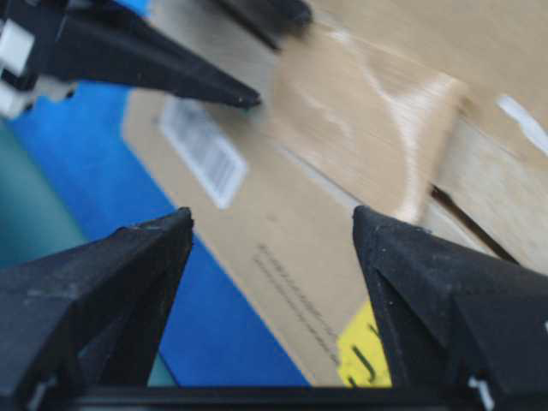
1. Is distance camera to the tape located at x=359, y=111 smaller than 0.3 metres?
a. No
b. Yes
b
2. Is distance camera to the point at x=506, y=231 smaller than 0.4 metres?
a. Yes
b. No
a
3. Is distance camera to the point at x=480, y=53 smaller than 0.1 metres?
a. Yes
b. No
b
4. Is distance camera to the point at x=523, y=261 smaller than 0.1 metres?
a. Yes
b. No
b
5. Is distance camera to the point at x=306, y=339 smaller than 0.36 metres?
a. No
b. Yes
b
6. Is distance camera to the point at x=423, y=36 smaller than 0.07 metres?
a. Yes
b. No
b
